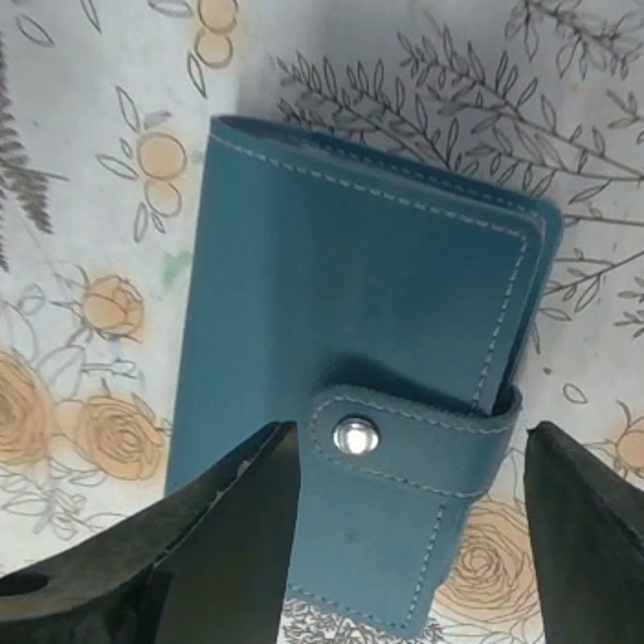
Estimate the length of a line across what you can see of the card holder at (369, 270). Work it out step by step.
Actual span ≈ 7.4 cm
Edges: (183, 343), (514, 420)
Apparent span = √((514 - 183)² + (420 - 343)²) = 340 px
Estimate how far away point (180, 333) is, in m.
0.205
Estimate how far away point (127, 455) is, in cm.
22.4
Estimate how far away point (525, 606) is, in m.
0.208
